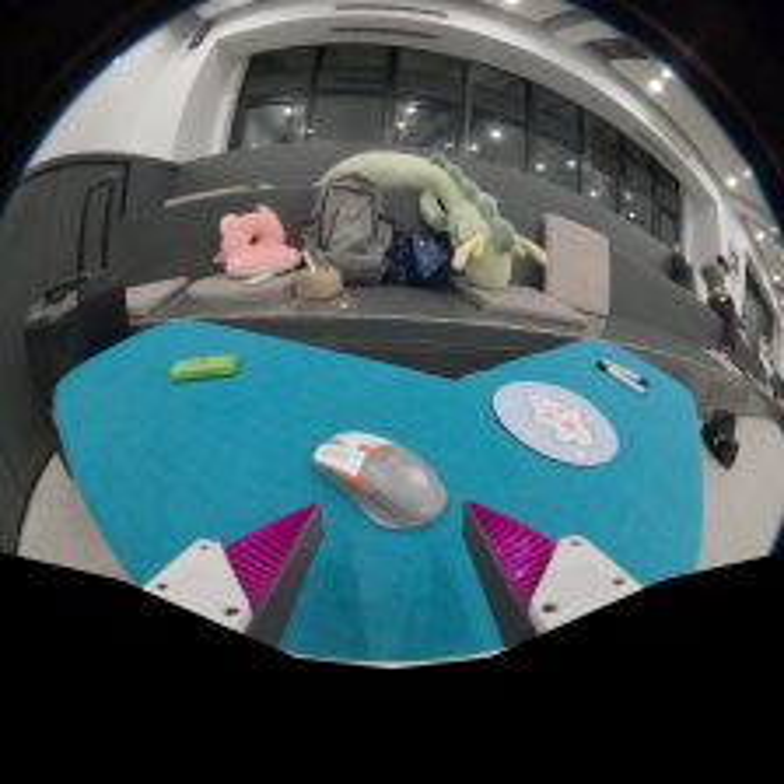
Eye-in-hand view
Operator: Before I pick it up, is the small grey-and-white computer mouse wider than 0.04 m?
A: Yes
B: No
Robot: A: Yes
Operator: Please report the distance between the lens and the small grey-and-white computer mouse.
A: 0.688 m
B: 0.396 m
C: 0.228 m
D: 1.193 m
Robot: C: 0.228 m
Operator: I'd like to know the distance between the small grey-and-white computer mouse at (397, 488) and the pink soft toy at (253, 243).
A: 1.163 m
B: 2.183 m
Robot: A: 1.163 m
